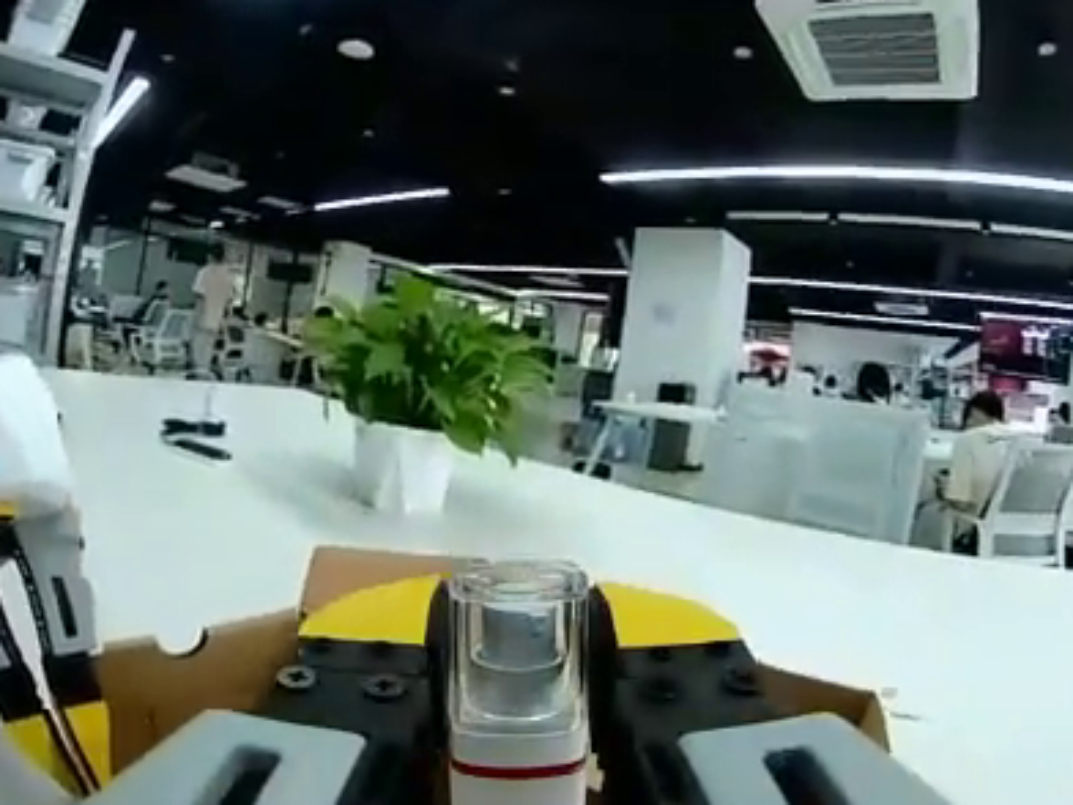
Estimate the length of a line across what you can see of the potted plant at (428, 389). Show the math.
Actual size ≈ 27.0 cm
Edge pixels: (355, 414), (536, 353)
Size in pixels = √((536 - 355)² + (414 - 353)²) = 191 px
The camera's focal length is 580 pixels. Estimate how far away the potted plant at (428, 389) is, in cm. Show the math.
Depth = focal length · actual size / size in pixels = 580 · 27.0 / 191 = 82.0 cm
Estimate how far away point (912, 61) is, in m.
1.884
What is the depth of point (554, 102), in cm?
360.2
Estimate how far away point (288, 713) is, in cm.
6.2
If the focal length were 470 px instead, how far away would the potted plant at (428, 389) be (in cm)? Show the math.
Depth = focal length · actual size / size in pixels = 470 · 27.0 / 191 = 66.4 cm
